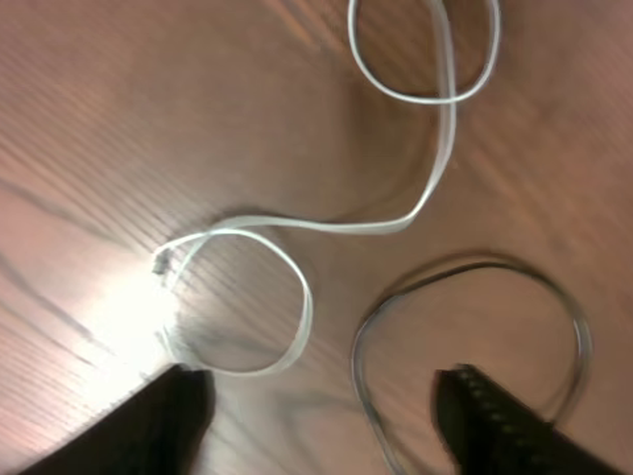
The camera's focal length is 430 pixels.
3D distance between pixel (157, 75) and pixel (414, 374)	0.280 metres.
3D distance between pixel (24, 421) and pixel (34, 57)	0.249 metres.
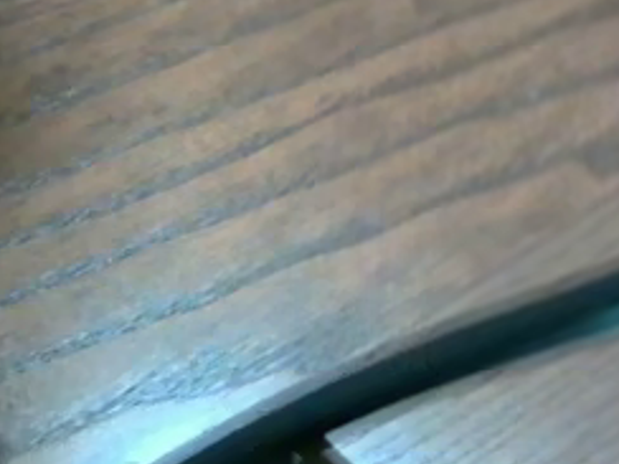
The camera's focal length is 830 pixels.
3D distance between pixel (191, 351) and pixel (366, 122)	0.060 metres.
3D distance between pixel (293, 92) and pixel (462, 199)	0.045 metres.
